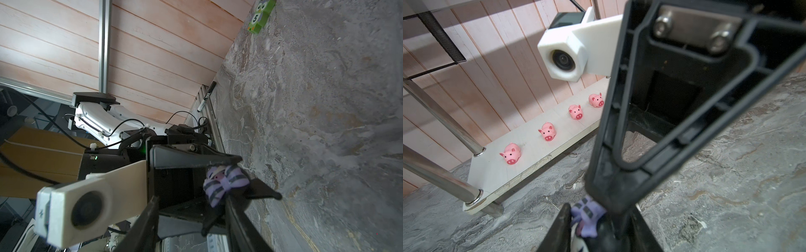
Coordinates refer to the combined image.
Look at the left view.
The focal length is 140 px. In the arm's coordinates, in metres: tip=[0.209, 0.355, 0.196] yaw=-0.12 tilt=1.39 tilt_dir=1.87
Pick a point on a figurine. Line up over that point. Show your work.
Figurine: at (225, 186)
Spot straight below the gripper: (345, 220)
Gap right in the image ≈ 0.016 m (as if seen from straight overhead; perspective puts the point's pixel left of the landing spot)
Gap up in the image ≈ 0.009 m
Image right, in the arm's axes = (cos(yaw), sin(yaw)) = (cos(-0.12), sin(-0.12)) = (0.993, -0.120)
Image up, in the arm's axes = (-sin(yaw), cos(yaw)) = (0.120, 0.993)
Move = gap right · image right + gap up · image up = 0.016 · (0.993, -0.120) + 0.009 · (0.120, 0.993) = (0.017, 0.007) m
Target = tip + move = (0.209, 0.355) + (0.017, 0.007) = (0.226, 0.362) m
Length of the move = √(0.017² + 0.007²) = 0.018 m
Lined up already (within 0.02 m)? 0.018 < 0.02, so yes
